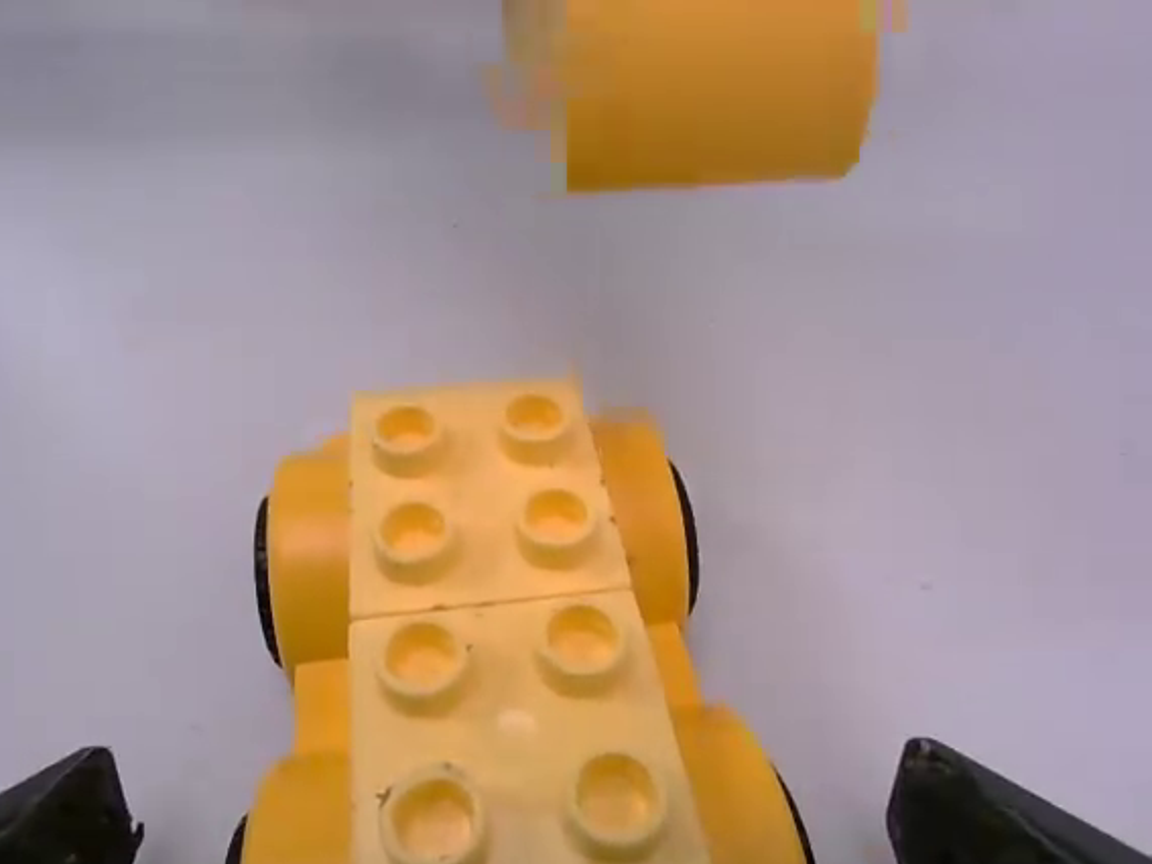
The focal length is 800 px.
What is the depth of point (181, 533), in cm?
14.3
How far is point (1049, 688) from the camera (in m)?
0.123
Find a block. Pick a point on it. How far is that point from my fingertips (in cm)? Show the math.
Where the fingertips would meet: pixel (510, 789), depth ≈ 9.5 cm
Block: pixel (476, 488), depth ≈ 9.4 cm
Ahead = object depth − fingertip depth = 9.4 − 9.5 = -0.1 cm
Right of the fingertips ≈ -0.4 cm
Down from the fingertips ≈ -3.6 cm
Total distance = √(ahead² + right² + down²) = √((-0.1)² + (-0.4)² + (-3.6)²) = 3.6 cm
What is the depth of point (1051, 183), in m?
0.221
